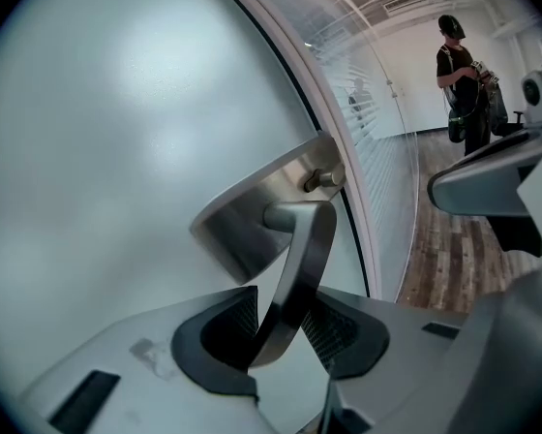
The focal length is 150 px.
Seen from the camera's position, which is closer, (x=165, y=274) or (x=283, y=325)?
(x=283, y=325)

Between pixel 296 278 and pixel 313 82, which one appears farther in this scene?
pixel 313 82

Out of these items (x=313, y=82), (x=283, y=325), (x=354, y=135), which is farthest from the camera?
(x=354, y=135)

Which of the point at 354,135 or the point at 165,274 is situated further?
the point at 354,135

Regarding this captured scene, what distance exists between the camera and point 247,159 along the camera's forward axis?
14.2 centimetres

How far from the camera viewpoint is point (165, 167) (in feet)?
0.33

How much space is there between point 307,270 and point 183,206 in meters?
0.11

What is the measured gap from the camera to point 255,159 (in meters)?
0.15

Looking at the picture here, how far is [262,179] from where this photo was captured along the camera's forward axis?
11.6 centimetres

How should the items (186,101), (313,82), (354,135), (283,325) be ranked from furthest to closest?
1. (354,135)
2. (313,82)
3. (186,101)
4. (283,325)

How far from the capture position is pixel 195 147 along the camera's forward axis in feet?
0.37

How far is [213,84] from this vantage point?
0.369 ft

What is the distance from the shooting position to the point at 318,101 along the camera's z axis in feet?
0.50

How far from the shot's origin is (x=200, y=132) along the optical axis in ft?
0.37

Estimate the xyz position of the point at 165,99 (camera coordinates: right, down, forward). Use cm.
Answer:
(-9.4, -10.3, 9.1)

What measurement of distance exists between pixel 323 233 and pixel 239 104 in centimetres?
15.4

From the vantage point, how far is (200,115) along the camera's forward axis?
0.365 feet

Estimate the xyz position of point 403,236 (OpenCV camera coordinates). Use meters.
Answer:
(0.701, 0.109, 0.610)

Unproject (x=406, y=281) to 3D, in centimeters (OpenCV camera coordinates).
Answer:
(87.4, 42.7, 69.5)

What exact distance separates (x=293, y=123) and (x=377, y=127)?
0.40 metres

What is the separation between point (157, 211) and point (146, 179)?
0.03 metres

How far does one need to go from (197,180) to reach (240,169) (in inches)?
1.67

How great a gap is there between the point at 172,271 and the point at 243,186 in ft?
0.30
